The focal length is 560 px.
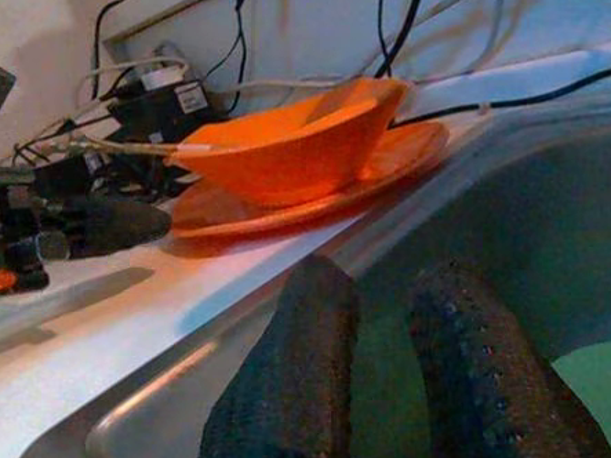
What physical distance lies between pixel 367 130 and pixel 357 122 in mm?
12

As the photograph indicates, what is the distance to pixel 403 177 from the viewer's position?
312mm

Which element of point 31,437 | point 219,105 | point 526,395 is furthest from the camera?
point 219,105

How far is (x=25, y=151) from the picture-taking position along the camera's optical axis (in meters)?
0.759

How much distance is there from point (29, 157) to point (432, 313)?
2.500ft

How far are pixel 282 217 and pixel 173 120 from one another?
1.400 ft

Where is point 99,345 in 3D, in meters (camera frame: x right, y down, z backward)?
(-0.092, 0.052, -0.253)

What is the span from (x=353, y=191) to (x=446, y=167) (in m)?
0.057

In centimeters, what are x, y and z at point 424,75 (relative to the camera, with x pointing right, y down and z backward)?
(11.4, -14.7, -51.6)

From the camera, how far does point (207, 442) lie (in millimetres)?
65

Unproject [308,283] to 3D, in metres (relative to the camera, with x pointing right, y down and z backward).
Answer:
(0.001, 0.009, -0.093)

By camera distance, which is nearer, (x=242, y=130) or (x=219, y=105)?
(x=242, y=130)

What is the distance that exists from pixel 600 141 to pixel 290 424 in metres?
0.286

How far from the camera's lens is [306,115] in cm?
42.5

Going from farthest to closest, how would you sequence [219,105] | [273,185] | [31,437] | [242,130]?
1. [219,105]
2. [242,130]
3. [273,185]
4. [31,437]

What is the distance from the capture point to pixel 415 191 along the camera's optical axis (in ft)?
1.009

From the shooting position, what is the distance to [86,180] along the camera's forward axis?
1.992ft

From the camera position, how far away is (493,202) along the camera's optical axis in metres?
0.294

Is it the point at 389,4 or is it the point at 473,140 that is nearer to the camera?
the point at 473,140

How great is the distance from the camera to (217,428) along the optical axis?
0.066m

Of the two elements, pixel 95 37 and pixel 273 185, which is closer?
pixel 273 185

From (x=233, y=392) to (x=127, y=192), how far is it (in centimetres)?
57.1

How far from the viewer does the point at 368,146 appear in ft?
1.112
